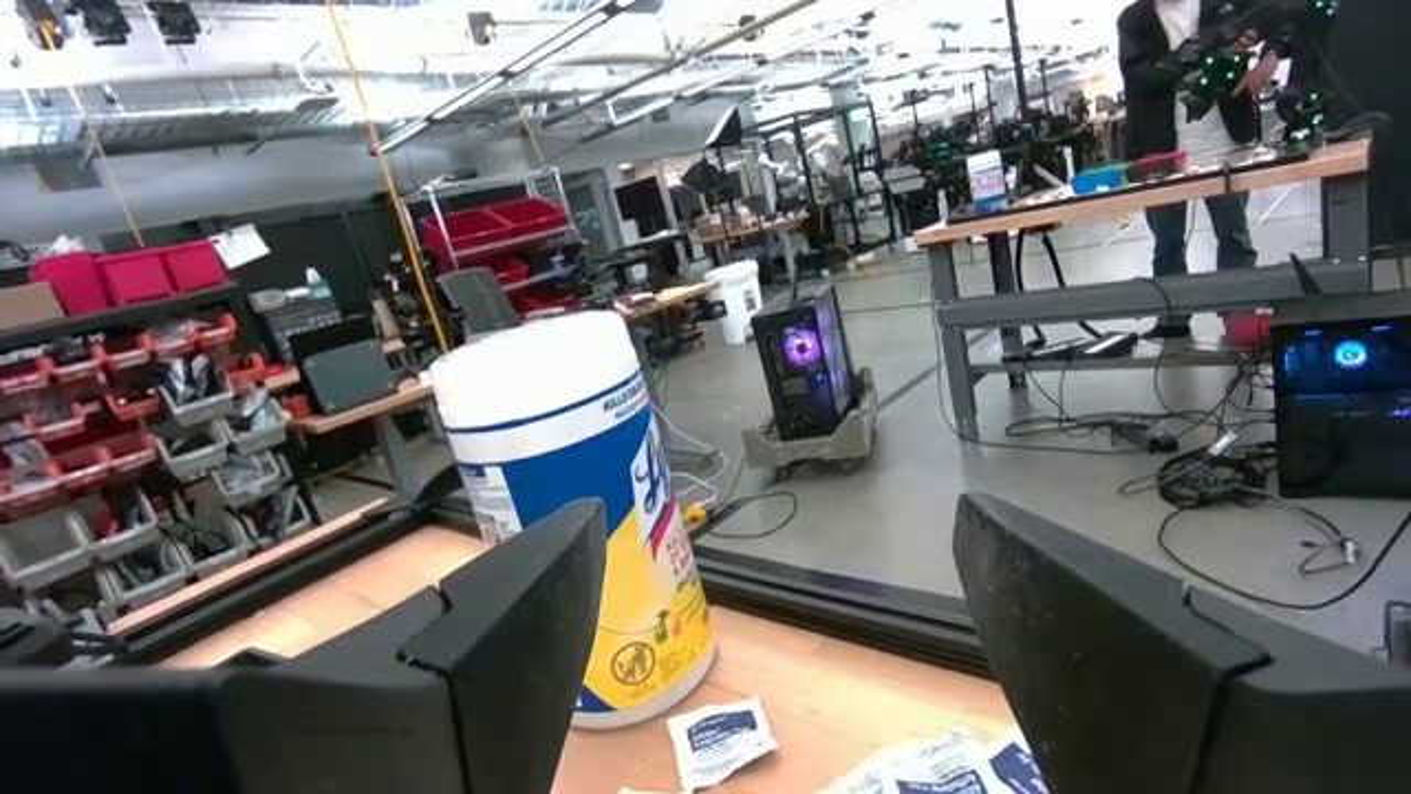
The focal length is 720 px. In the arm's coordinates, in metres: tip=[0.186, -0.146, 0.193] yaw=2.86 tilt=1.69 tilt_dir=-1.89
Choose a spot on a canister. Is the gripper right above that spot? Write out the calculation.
Canister: at (625, 578)
Spot straight below the gripper: below the image
Error right in the image: about -0.086 m
Error up in the image: about 0.241 m
Image right, in the arm's axes = (cos(yaw), sin(yaw)) = (cos(2.86), sin(2.86)) = (-0.961, 0.278)
Image up, in the arm's axes = (-sin(yaw), cos(yaw)) = (-0.278, -0.961)
Move = error right * image right + error up * image up = -0.086 * (-0.961, 0.278) + 0.241 * (-0.278, -0.961) = (0.016, -0.256) m
Goal = tip + move = (0.186, -0.146) + (0.016, -0.256) = (0.202, -0.402) m
Length of the move = sqrt(0.016^2 + (-0.256)^2) = 0.256 m
Lined up (within 0.02 m)? 0.256 >= 0.02, so no
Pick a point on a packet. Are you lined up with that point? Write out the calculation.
Packet: at (724, 739)
Spot straight below the gripper: below the image
Error right in the image: about -0.055 m
Error up in the image: about 0.208 m
Image right, in the arm's axes = (cos(yaw), sin(yaw)) = (cos(2.86), sin(2.86)) = (-0.961, 0.278)
Image up, in the arm's axes = (-sin(yaw), cos(yaw)) = (-0.278, -0.961)
Move = error right * image right + error up * image up = -0.055 * (-0.961, 0.278) + 0.208 * (-0.278, -0.961) = (-0.005, -0.215) m
Goal = tip + move = (0.186, -0.146) + (-0.005, -0.215) = (0.181, -0.361) m
Length of the move = sqrt((-0.005)^2 + (-0.215)^2) = 0.215 m
Lined up (within 0.02 m)? 0.215 >= 0.02, so no
